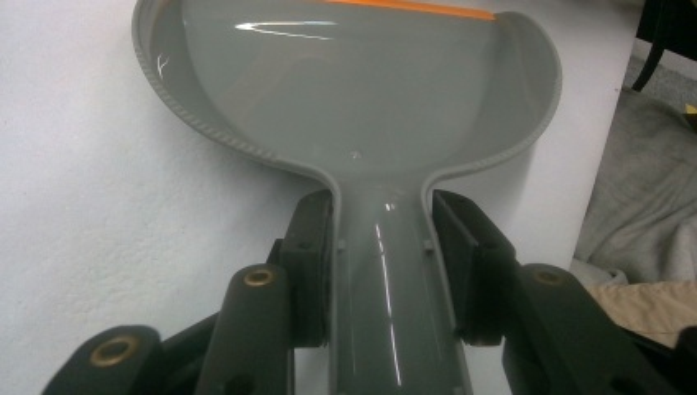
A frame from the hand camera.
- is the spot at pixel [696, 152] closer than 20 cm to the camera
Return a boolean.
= false
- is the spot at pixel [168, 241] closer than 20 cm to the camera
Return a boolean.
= true
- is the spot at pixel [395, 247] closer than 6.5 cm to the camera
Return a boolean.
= false
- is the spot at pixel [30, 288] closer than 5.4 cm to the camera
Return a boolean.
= false
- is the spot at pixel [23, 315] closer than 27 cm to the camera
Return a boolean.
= true
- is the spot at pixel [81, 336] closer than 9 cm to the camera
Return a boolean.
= false
